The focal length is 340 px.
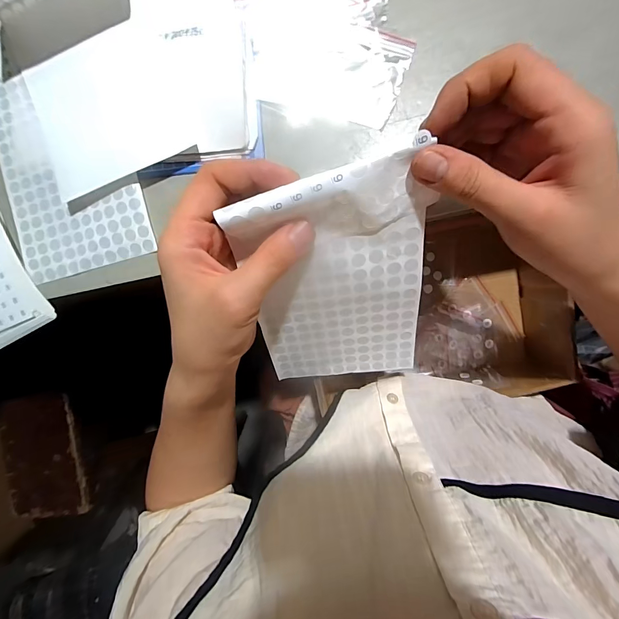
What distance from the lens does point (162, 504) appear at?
318 mm

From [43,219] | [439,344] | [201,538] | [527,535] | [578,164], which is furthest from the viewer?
[439,344]

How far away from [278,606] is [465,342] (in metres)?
0.310

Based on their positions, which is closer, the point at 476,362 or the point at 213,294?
the point at 213,294

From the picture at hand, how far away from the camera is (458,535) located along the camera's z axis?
202 millimetres

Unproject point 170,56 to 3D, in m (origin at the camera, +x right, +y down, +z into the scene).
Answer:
(-0.114, -0.208, 0.283)

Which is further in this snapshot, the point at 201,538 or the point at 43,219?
the point at 43,219

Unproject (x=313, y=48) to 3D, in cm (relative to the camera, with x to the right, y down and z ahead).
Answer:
(0.3, -20.3, 26.7)

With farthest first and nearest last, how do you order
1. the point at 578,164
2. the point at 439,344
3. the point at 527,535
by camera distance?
the point at 439,344 → the point at 527,535 → the point at 578,164

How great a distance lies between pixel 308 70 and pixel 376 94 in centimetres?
5.6

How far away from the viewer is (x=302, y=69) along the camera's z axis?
27.0 cm

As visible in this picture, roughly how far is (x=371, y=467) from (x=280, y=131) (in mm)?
279

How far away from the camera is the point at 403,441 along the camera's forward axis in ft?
0.966

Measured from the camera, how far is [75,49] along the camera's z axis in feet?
0.961

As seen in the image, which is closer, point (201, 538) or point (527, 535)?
point (527, 535)

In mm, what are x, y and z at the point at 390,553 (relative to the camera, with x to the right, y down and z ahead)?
(48, 144, 203)

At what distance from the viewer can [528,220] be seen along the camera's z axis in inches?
6.77

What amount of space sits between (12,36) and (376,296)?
0.384m

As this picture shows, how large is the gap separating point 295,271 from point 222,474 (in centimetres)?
21.9

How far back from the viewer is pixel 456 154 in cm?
18.0

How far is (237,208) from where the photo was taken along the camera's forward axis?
19.0cm

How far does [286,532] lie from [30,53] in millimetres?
441

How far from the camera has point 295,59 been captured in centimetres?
27.0
